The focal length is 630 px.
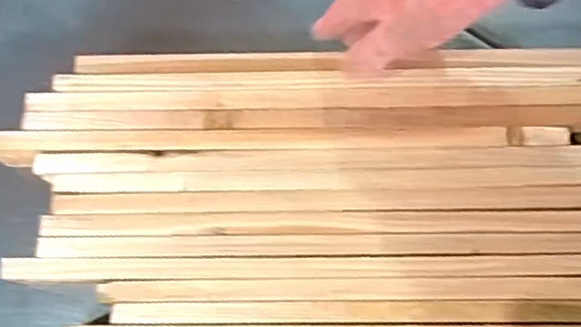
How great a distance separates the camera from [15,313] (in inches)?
21.47

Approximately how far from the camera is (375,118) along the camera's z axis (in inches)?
21.12

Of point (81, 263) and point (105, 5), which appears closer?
point (81, 263)

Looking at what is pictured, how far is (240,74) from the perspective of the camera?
0.547m

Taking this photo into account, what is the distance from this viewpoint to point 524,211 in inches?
20.28

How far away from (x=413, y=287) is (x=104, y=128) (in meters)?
0.289

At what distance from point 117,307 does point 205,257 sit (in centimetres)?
7.8

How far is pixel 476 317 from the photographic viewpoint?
491mm

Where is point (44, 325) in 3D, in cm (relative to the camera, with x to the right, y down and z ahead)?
(-21.2, 14.0, 54.2)

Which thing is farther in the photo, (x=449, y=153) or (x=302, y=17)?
(x=302, y=17)

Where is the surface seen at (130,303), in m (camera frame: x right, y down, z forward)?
(-0.126, 0.111, 0.497)

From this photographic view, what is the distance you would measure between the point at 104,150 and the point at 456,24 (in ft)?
0.987

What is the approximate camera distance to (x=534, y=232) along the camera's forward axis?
51.0cm

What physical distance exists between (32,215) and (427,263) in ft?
1.157

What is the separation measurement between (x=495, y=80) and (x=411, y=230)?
0.496ft

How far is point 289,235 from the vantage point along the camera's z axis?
0.512 m

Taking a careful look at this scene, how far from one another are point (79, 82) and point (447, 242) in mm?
340

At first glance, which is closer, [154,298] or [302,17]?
[154,298]

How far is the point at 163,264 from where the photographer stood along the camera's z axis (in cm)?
50.7

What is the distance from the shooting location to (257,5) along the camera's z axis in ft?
2.049

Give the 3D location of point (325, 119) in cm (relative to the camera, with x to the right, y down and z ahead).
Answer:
(3.0, -3.7, 53.6)
